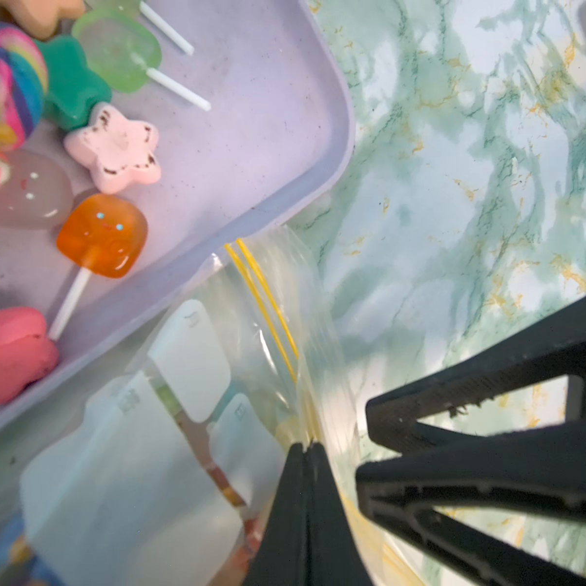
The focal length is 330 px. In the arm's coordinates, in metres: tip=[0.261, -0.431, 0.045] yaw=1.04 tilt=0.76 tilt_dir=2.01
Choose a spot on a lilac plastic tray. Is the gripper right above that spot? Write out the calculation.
Lilac plastic tray: pixel (253, 157)
Going straight down, the gripper lands at: (263, 432)
Gap right in the picture ≈ -0.007 m
Gap up in the picture ≈ 0.095 m
Picture right, in the arm's axes = (cos(yaw), sin(yaw)) = (cos(1.04), sin(1.04)) = (0.506, 0.862)
Picture up, in the arm's axes = (-sin(yaw), cos(yaw)) = (-0.862, 0.506)
Move = gap right × picture right + gap up × picture up = -0.007 × (0.506, 0.862) + 0.095 × (-0.862, 0.506) = (-0.085, 0.042) m
Goal = tip + move = (0.261, -0.431) + (-0.085, 0.042) = (0.176, -0.389) m
Length of the move = √((-0.085)² + 0.042²) = 0.095 m
Lined up (within 0.02 m)? 0.095 ≥ 0.02, so no
